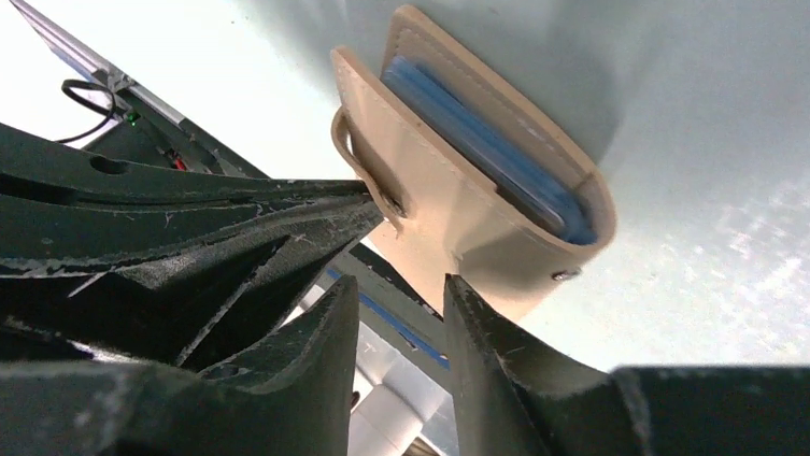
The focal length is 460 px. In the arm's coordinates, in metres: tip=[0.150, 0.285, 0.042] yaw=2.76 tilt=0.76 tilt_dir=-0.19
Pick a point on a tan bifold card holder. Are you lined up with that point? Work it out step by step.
Tan bifold card holder: at (454, 231)
Spot straight below the gripper: (429, 254)
Gap right in the picture ≈ 0.009 m
Gap up in the picture ≈ 0.027 m
Picture right, in the arm's axes = (cos(yaw), sin(yaw)) = (cos(2.76), sin(2.76)) = (-0.928, 0.372)
Picture up, in the arm's axes = (-sin(yaw), cos(yaw)) = (-0.372, -0.928)
Move = gap right · picture right + gap up · picture up = 0.009 · (-0.928, 0.372) + 0.027 · (-0.372, -0.928) = (-0.018, -0.022) m
Goal = tip + move = (0.150, 0.285) + (-0.018, -0.022) = (0.132, 0.263) m
Distance to move = √((-0.018)² + (-0.022)²) = 0.028 m
Lined up (within 0.02 m)? 0.028 ≥ 0.02, so no
